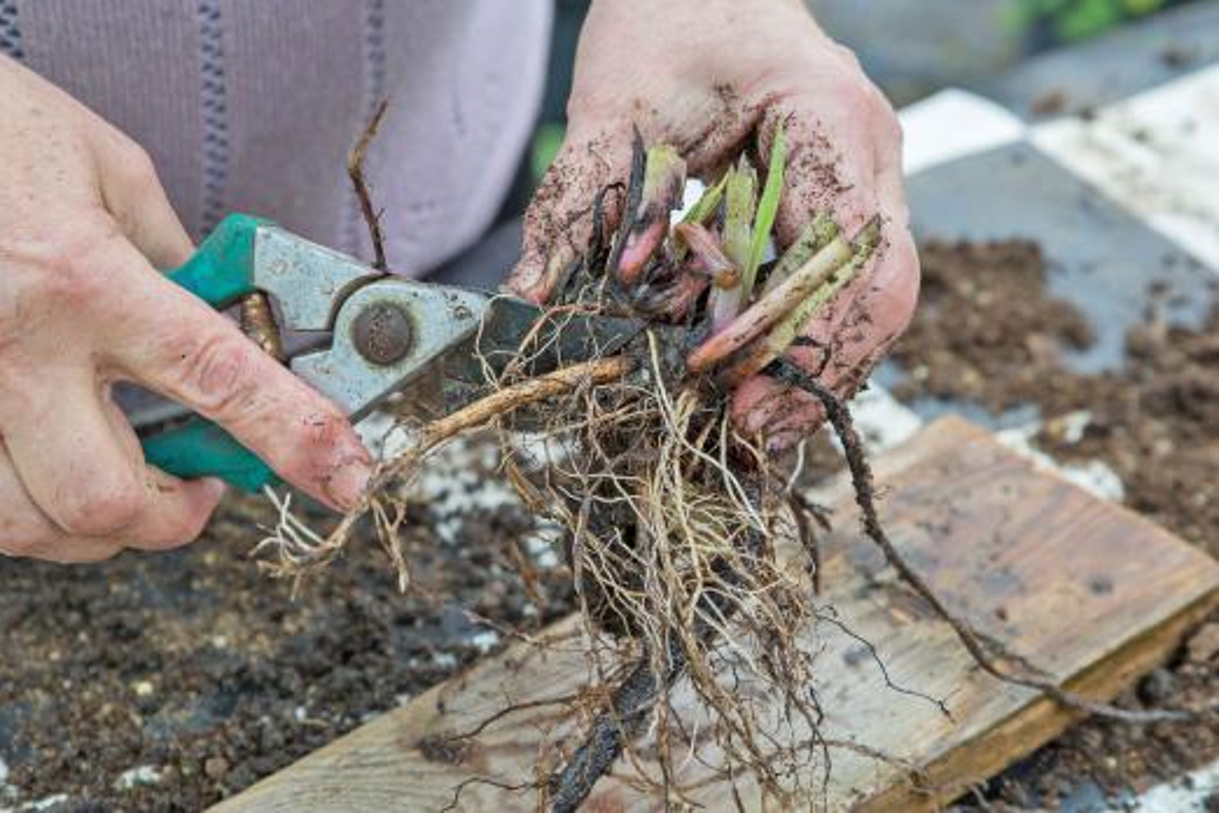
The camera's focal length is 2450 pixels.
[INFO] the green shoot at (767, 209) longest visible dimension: 5.0cm
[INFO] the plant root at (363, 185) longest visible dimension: 4.8cm
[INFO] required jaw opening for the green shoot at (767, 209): 0.6cm
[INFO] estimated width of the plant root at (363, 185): 0.3cm
